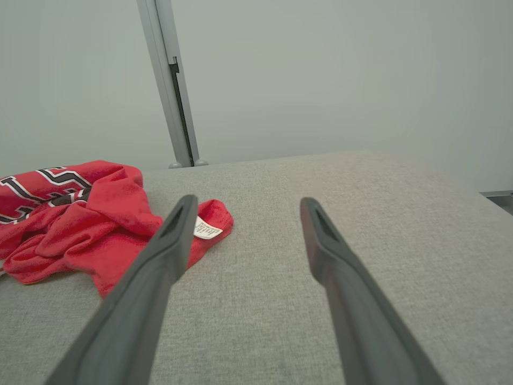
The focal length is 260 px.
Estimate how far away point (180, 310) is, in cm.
19.1
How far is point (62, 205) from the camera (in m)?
0.245
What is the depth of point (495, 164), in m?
0.744
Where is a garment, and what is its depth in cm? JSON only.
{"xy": [43, 222], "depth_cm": 23.2}
